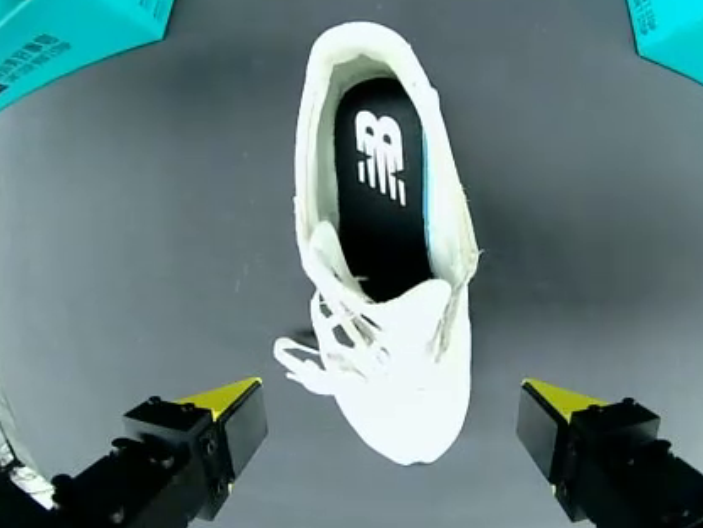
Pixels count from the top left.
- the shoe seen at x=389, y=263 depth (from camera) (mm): 226
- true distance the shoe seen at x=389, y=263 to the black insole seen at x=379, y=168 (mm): 60
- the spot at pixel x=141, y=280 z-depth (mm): 284
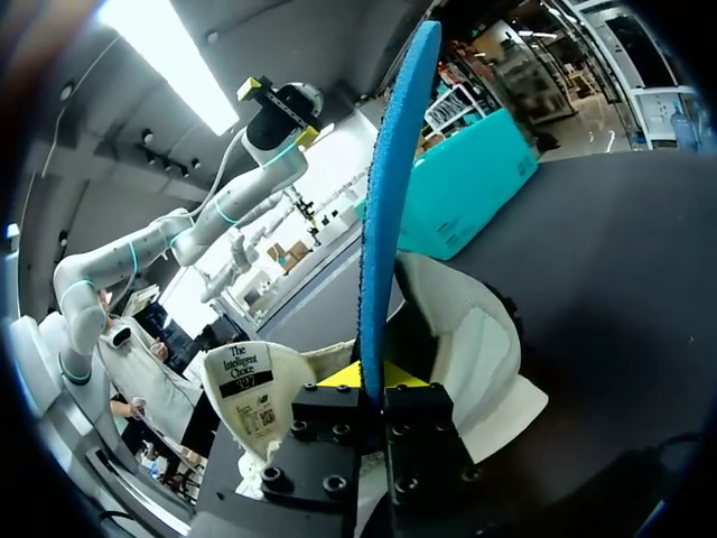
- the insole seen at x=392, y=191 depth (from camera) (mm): 63
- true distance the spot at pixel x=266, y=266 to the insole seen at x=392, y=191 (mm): 4716
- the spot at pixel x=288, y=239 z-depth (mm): 4271
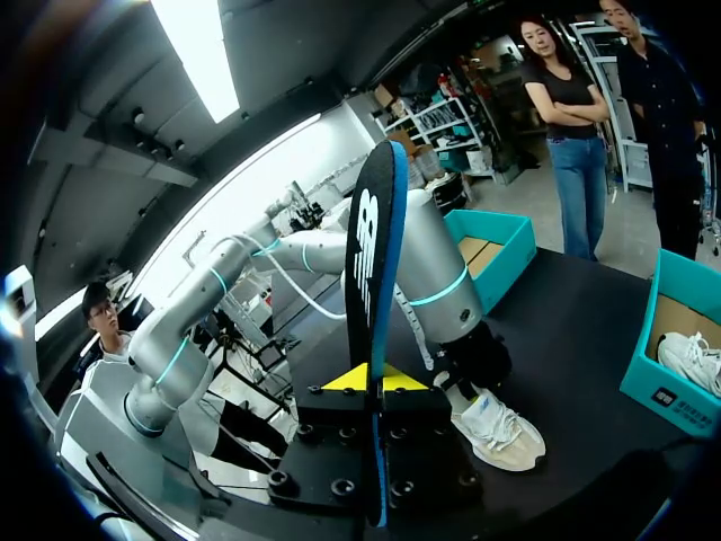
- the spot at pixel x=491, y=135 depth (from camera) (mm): 2592
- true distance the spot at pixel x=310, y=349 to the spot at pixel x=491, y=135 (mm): 3392
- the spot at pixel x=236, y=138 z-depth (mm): 3470
